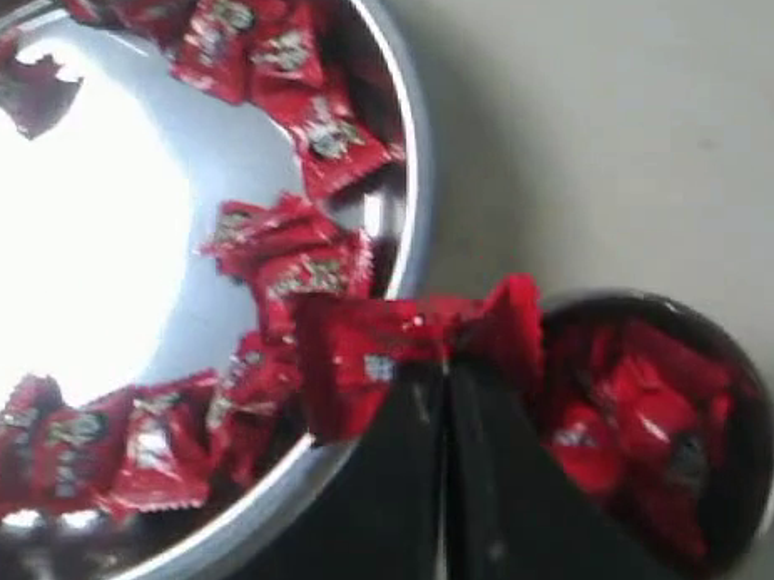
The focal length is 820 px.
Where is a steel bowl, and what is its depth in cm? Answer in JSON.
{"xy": [64, 269], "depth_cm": 27.5}
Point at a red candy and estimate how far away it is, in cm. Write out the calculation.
Location: (164, 473)
Edges: (156, 511), (163, 386)
Span in the image = √((163 - 156)² + (511 - 386)²) = 125 px
True span ≈ 3.6 cm
Distance = focal length · true span / span in the image = 820 · 3.6 / 125 = 23.6 cm
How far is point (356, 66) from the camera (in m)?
0.27
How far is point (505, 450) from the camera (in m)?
0.09
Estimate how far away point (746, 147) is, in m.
0.27
